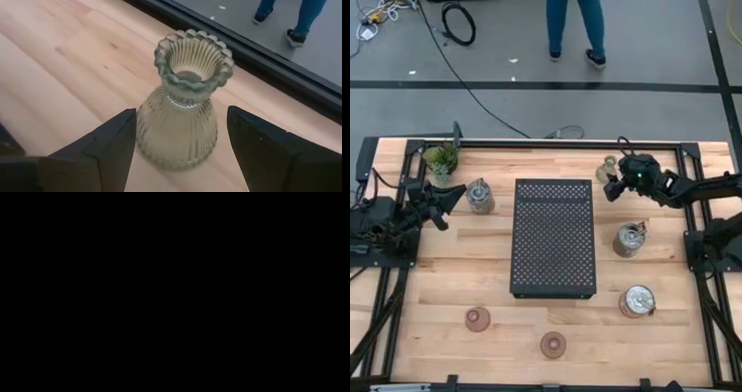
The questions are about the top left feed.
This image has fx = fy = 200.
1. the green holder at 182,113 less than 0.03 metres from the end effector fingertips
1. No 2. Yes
2.
